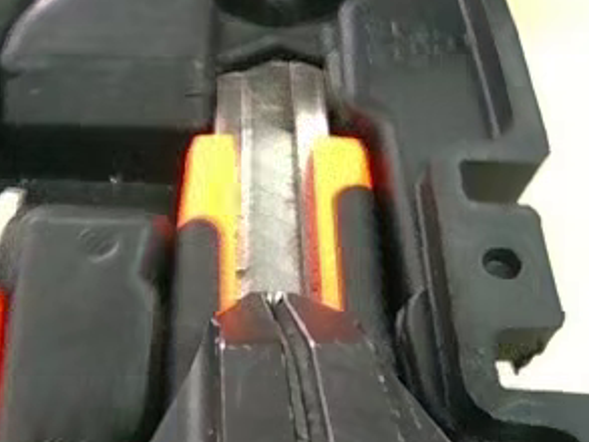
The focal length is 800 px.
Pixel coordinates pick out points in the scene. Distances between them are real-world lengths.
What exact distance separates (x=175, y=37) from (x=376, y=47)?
0.033m

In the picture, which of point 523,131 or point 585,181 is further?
point 585,181

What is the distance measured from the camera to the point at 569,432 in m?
0.093

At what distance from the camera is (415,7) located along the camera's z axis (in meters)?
0.141

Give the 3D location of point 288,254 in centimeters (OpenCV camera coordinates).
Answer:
(-0.1, 0.5, 11.8)

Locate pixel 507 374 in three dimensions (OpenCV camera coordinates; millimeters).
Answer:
(31, 22, 117)

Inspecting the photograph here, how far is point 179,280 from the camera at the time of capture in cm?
11.0

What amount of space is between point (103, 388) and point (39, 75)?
57mm

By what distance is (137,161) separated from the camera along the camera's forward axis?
0.420 ft

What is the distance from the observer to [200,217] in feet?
0.381

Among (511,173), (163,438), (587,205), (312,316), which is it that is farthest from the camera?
(587,205)

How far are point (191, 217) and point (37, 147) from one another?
0.030m

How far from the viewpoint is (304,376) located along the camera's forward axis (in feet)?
0.244

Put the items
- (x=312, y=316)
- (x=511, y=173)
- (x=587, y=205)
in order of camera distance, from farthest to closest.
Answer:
(x=587, y=205) > (x=511, y=173) > (x=312, y=316)

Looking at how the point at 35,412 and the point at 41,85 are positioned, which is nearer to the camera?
the point at 35,412

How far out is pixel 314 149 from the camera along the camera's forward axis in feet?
0.410

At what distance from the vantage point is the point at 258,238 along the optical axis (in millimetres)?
120

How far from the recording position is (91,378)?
97 millimetres

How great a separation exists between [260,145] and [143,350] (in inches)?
1.67

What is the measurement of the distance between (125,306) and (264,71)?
52 millimetres

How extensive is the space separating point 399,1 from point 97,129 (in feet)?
0.189

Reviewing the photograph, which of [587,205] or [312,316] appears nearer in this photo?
[312,316]

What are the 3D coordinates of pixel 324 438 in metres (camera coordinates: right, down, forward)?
(0.002, 0.018, 0.064)
